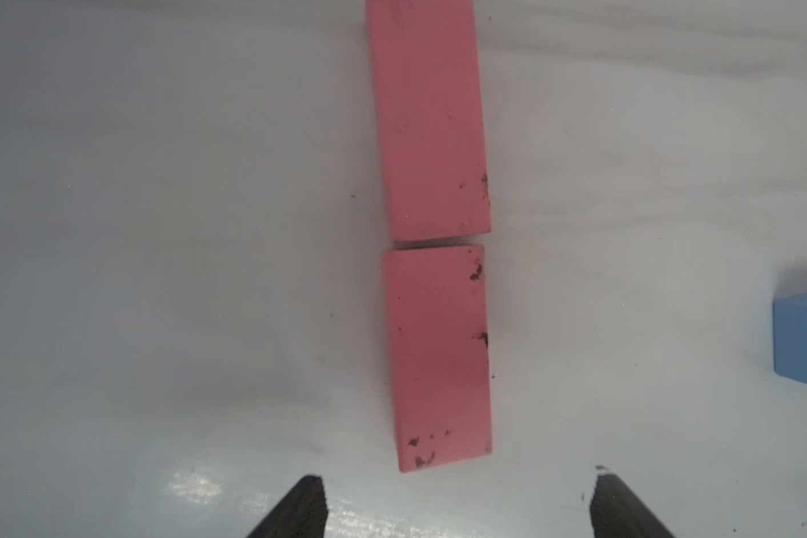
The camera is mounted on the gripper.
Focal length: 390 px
In this image, is the tip-side pink block at (441, 357) narrower than 0.72 inches?

No.

How far would I have to move to get from the outer pink block at (428, 113) to the tip-side pink block at (441, 357) in a straight line?

Roughly 2.4 inches.

Find the distance between the tip-side pink block at (441, 357) and the camera.

Roughly 4.3 inches.

